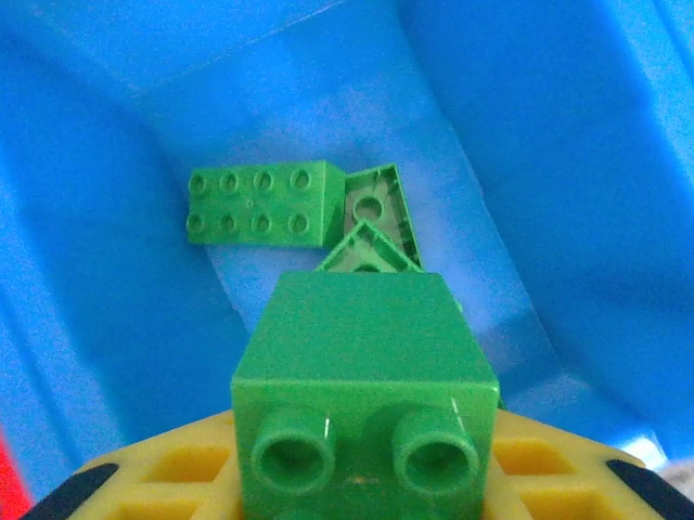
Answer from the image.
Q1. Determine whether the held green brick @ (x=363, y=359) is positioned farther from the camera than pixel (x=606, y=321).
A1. no

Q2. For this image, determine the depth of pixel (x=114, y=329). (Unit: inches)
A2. 4.2in

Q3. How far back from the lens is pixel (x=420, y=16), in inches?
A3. 7.0in

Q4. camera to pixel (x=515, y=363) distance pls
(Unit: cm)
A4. 19.5cm

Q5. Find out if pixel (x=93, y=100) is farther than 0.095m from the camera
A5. yes

